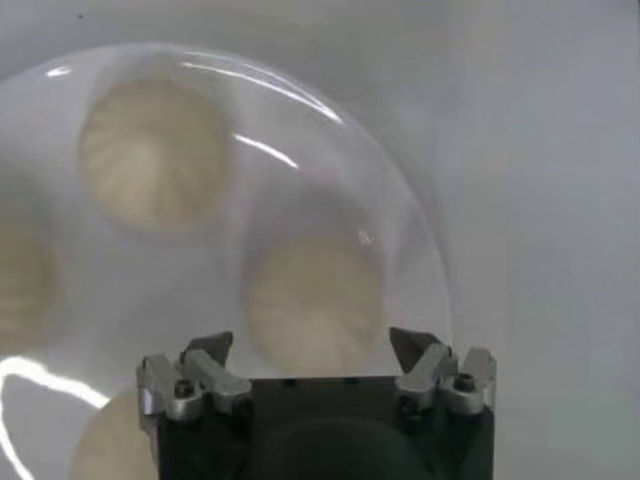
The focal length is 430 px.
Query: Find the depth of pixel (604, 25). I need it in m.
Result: approximately 0.328 meters
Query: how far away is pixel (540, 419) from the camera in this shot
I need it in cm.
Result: approximately 28.3 centimeters
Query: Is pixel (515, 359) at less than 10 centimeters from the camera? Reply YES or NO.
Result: NO
